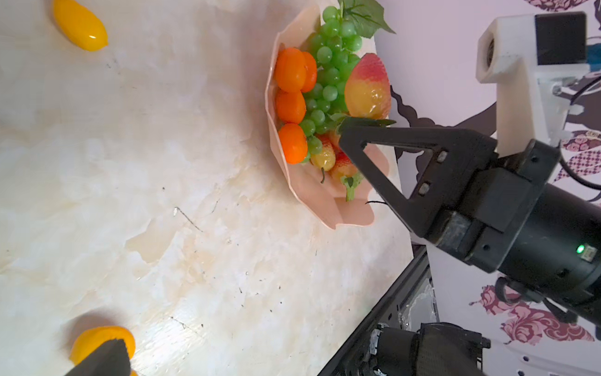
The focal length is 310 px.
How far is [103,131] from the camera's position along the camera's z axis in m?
0.217

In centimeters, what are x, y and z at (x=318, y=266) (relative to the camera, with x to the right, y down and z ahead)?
(2.3, 9.8, 42.1)

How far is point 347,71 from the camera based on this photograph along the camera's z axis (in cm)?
37.8

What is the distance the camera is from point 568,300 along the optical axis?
18.8cm

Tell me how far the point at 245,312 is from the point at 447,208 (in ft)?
0.699

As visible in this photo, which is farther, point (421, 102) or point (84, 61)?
point (421, 102)

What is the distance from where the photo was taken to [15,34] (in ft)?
0.588

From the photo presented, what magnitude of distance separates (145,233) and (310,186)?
211 mm

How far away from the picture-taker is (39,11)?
0.191 m

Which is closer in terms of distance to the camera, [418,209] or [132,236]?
[418,209]

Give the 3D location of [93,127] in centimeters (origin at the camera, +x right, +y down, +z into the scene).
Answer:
(-15.1, -4.1, 21.2)

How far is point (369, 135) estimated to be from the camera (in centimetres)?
21.5

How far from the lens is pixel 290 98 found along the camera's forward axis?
1.140 feet

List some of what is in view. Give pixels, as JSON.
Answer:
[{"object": "fruit bowl", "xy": [315, 207]}]

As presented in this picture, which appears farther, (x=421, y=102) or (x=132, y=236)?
(x=421, y=102)

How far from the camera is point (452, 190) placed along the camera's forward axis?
19.2 centimetres

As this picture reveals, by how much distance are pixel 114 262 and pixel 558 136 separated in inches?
12.00

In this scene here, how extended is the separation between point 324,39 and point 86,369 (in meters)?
0.378
